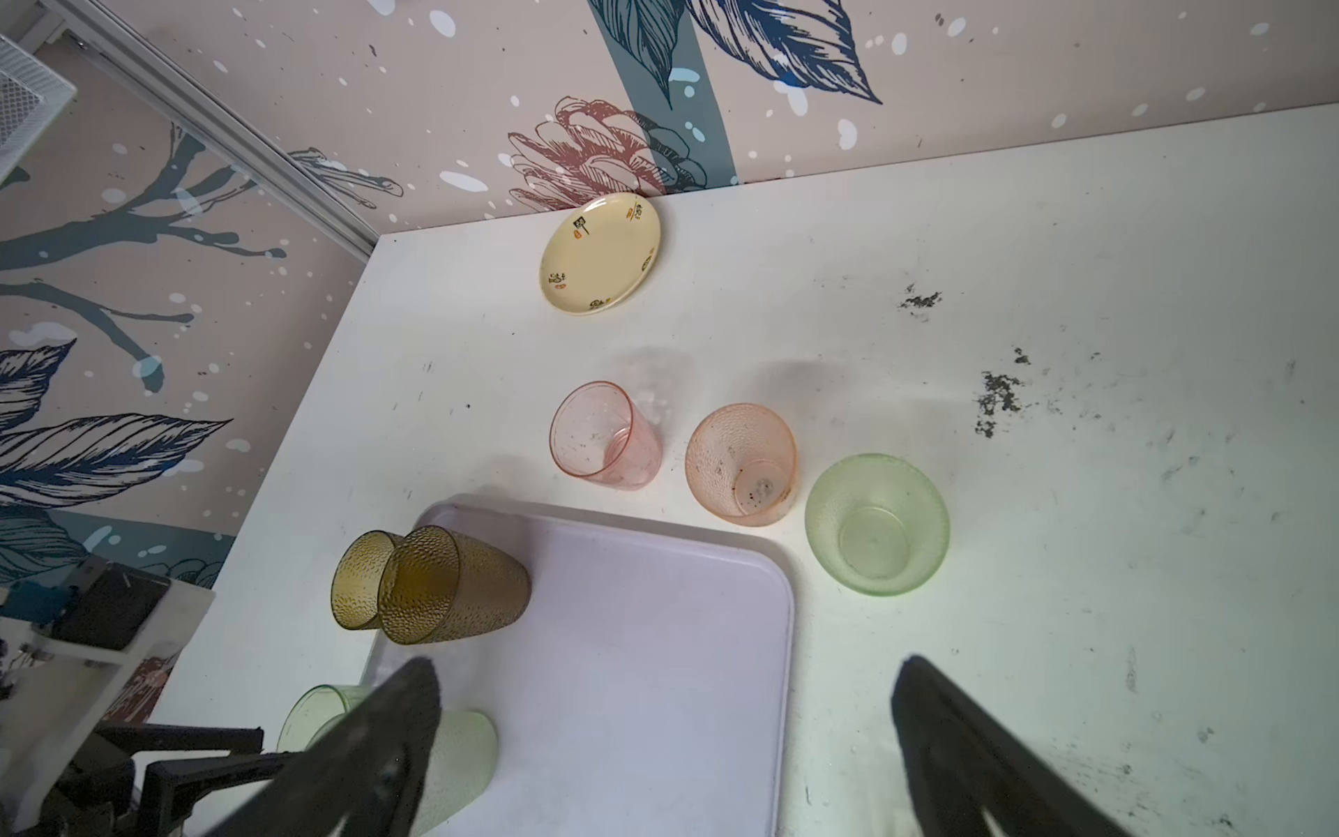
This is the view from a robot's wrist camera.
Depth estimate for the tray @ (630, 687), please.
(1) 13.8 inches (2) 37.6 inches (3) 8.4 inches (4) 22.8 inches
1
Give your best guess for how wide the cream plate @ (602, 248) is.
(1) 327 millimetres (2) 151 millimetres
2
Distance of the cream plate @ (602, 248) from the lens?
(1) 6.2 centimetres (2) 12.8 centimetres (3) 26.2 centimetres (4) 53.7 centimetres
4
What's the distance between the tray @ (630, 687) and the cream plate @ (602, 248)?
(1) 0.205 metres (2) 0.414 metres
2
